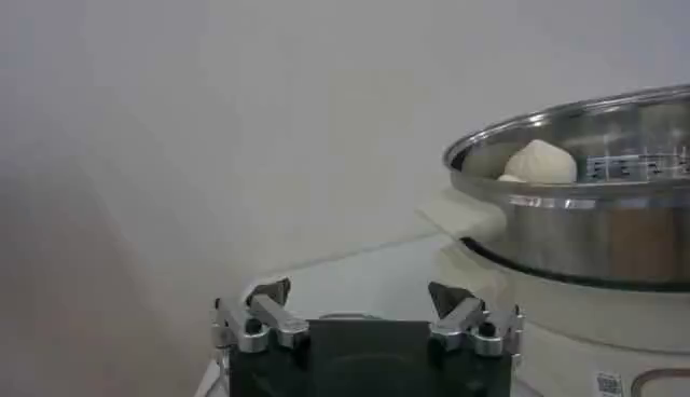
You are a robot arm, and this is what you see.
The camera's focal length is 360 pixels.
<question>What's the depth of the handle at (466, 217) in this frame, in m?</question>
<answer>0.279</answer>
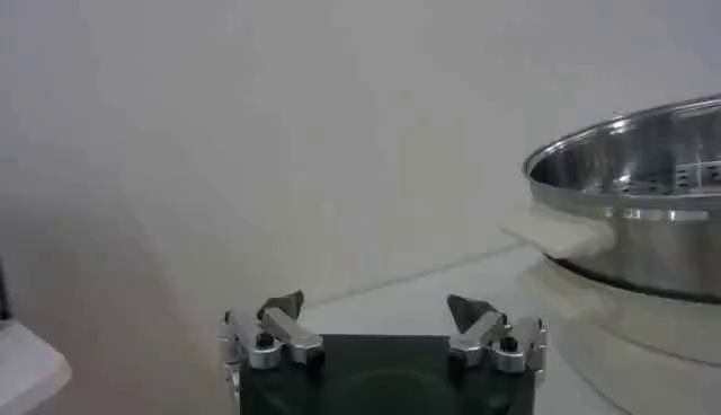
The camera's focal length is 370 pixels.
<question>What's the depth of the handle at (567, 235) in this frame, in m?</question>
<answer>0.270</answer>
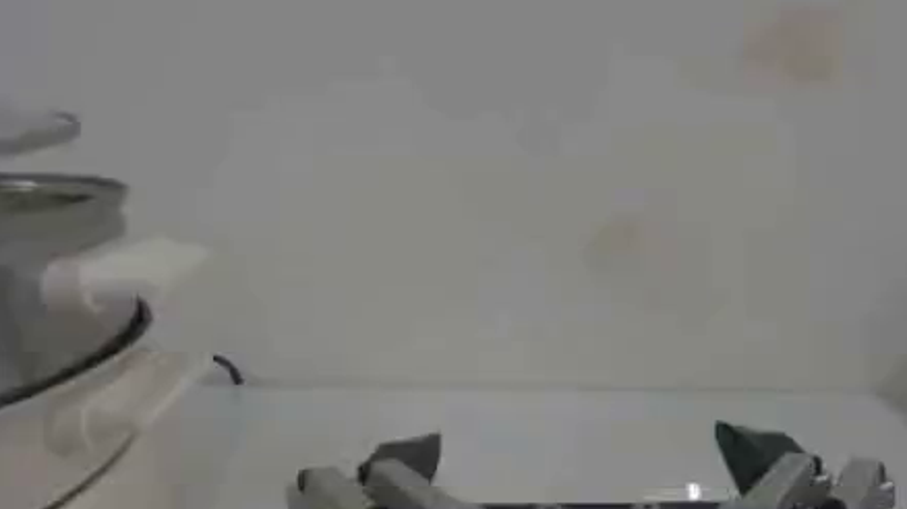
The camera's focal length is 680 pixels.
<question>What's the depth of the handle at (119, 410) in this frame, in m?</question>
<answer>0.297</answer>
